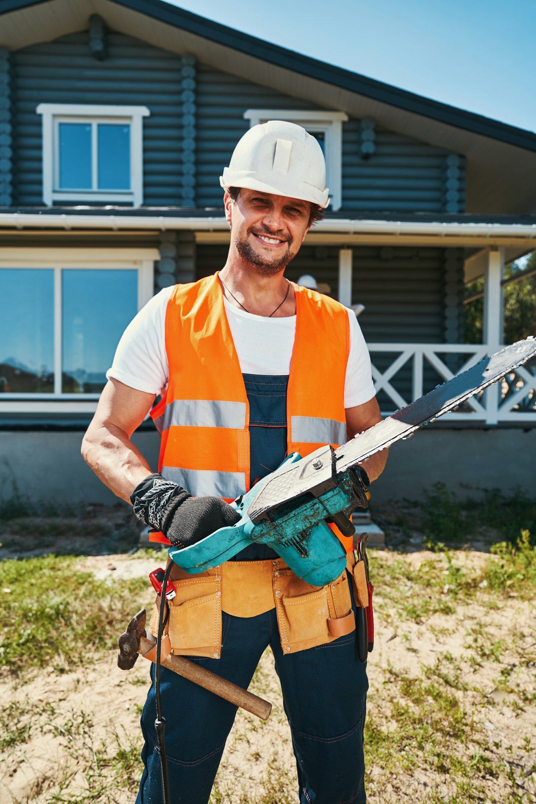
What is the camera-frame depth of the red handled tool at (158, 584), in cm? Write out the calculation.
Edge pixels: (154, 570), (171, 599)
Actual size across the line of sight ~ 9.3 cm
Size in pixels = sqrt((171 - 154)**2 + (599 - 570)**2) = 34 px
Focal length ~ 510 px
Distance from the camera = focal length * actual size / size in pixels = 510 * 9.3 / 34 = 139.5 cm
